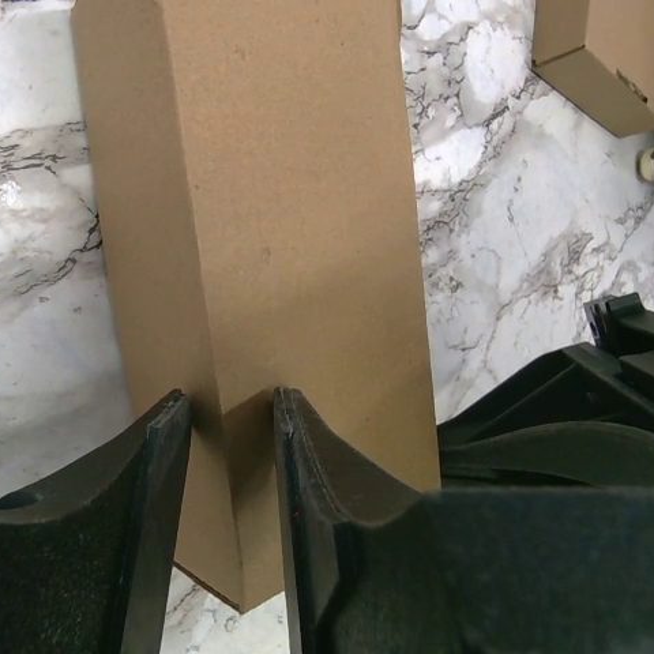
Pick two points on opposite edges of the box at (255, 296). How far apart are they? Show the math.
Physical span ~ 10.3 cm
Edges: (115, 309), (421, 282)
Span in the image = sqrt((421 - 115)**2 + (309 - 282)**2) = 307 px
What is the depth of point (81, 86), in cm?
16.6
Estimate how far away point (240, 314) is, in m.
0.14
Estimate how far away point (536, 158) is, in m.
0.33
